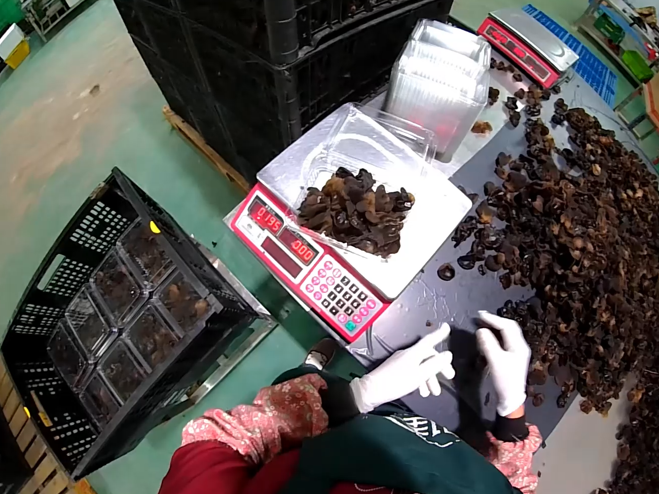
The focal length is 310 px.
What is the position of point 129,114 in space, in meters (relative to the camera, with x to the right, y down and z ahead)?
(-1.245, -0.834, 1.501)

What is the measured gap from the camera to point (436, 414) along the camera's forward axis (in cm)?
48.7

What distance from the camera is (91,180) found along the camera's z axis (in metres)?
1.344

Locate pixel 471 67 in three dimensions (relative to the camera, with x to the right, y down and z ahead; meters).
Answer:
(0.295, -0.388, 0.529)

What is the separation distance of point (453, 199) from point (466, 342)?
264 mm

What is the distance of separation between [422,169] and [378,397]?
0.352 m

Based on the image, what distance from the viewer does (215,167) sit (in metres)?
1.393

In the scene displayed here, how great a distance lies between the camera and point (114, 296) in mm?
635

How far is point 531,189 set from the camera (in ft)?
1.802

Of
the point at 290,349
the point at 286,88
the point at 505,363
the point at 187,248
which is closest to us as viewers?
the point at 505,363

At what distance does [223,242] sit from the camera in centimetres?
139.8

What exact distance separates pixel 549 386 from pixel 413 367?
40.7 cm

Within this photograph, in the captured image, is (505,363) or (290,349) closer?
(505,363)

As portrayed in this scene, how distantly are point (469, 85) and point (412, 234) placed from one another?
0.345 meters

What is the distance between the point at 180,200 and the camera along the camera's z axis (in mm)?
1386

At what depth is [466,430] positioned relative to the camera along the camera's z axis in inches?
18.68

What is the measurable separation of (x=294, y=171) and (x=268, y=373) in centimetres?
99.6

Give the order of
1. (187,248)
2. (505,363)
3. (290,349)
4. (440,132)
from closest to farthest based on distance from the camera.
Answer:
(505,363)
(440,132)
(187,248)
(290,349)

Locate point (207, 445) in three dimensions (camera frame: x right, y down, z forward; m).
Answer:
(-0.141, 0.220, 0.275)

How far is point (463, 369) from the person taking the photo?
51.1 centimetres

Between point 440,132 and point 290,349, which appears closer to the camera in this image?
point 440,132

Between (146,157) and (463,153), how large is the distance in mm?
1523

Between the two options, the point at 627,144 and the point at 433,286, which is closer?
the point at 433,286
